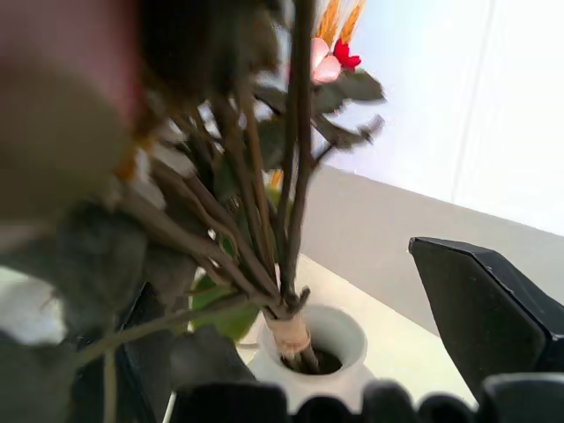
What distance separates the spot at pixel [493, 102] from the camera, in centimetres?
56.2 centimetres
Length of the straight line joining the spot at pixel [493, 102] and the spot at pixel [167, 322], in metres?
0.649 metres
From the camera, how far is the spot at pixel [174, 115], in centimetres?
7.3 centimetres
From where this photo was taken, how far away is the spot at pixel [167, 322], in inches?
2.7 inches
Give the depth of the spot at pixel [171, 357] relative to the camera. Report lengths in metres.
0.066 metres
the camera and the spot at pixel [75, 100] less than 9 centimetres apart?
yes
